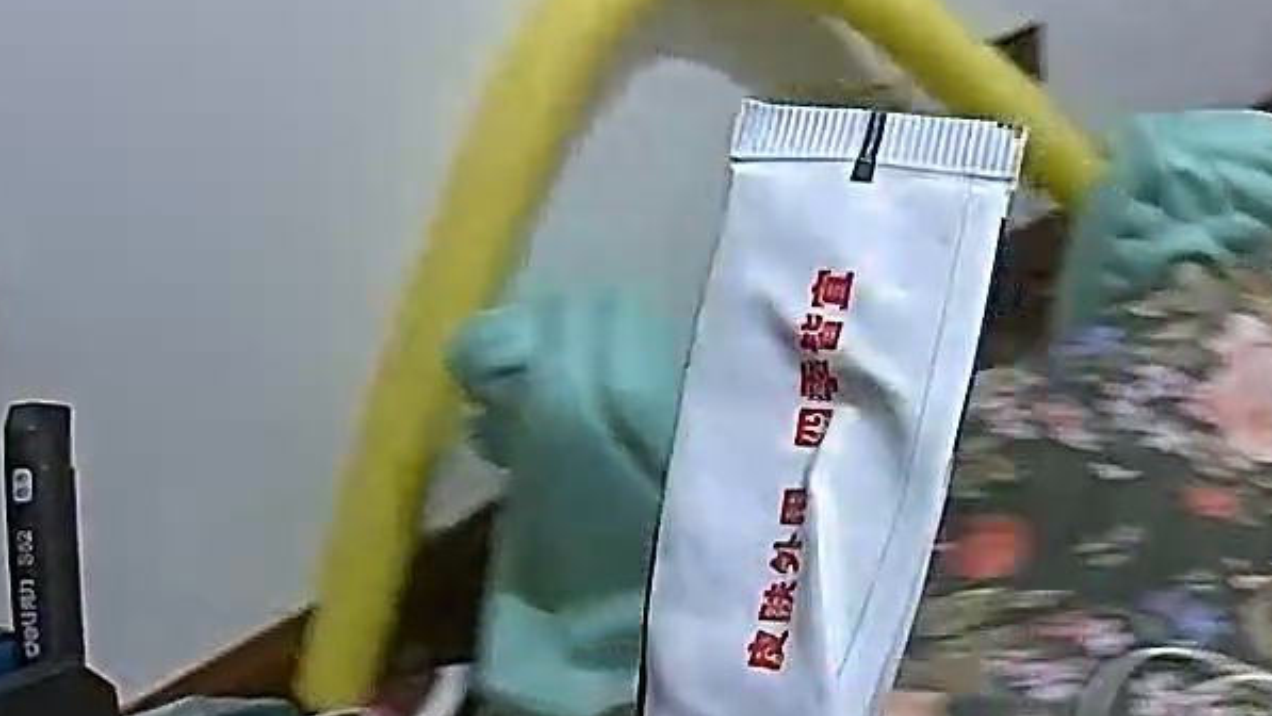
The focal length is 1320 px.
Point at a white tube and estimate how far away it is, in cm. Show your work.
Position in the image: (829, 365)
Edge pixels: (645, 635), (889, 688)
Size in pixels = sqrt((889 - 645)^2 + (688 - 635)^2) = 250 px
Physical size: about 2.2 cm
Distance from the camera = focal length * physical size / size in pixels = 1320 * 2.2 / 250 = 11.6 cm
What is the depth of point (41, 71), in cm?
72.6
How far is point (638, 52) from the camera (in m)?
0.942
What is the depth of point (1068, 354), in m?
0.472
